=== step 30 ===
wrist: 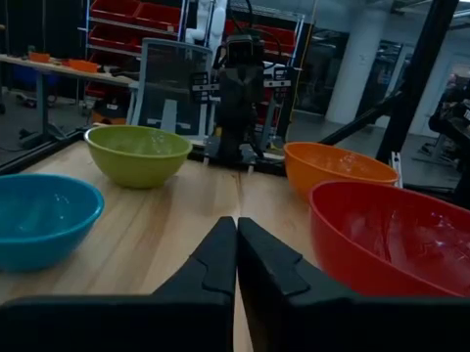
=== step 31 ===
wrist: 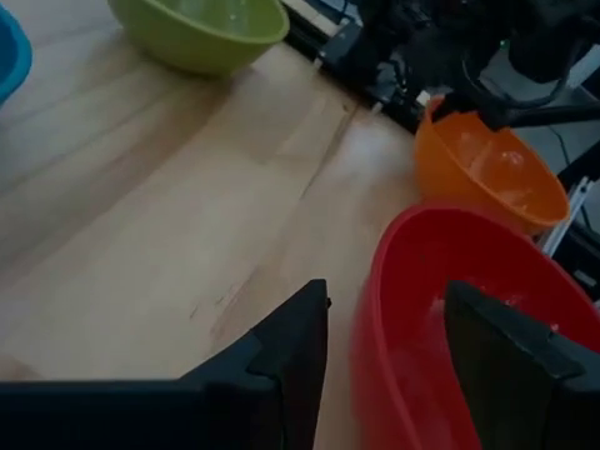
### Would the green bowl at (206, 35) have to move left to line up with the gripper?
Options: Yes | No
No

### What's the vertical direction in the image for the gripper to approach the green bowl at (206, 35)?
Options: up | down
up

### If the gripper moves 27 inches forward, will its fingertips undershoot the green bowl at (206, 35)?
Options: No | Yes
No

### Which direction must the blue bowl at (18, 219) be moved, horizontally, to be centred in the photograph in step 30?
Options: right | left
right

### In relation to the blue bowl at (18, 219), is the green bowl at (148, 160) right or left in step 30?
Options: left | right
right

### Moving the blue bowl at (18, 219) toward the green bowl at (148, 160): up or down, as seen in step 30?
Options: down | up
up

